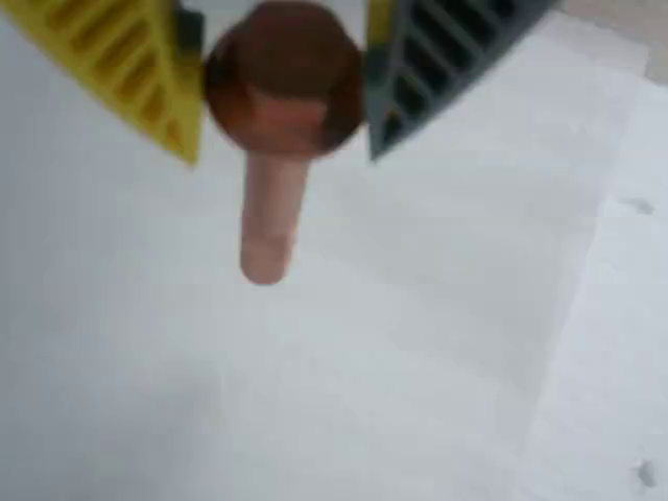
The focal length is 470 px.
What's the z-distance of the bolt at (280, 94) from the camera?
~93 mm

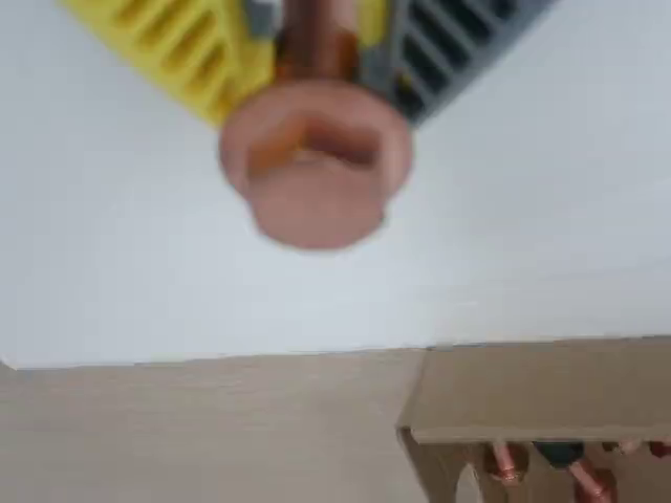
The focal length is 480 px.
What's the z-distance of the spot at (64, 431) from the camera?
~283 mm

